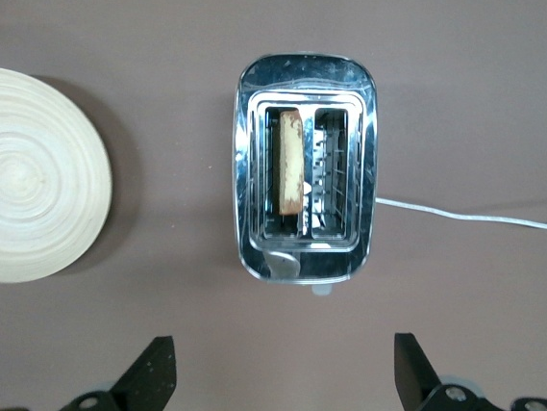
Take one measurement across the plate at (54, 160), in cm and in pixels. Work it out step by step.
Actual span: about 26.2 cm
Edge pixels: (55, 90), (55, 271)
Span in the image = 271 - 90 = 181 px
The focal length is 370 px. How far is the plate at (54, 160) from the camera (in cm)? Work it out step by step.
Distance from the camera = focal length * actual span / span in the image = 370 * 26.2 / 181 = 53.6 cm
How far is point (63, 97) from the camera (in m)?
0.507
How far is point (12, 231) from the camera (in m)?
0.556
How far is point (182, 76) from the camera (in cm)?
54.8
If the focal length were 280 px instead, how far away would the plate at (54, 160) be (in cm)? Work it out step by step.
Distance from the camera = focal length * actual span / span in the image = 280 * 26.2 / 181 = 40.5 cm
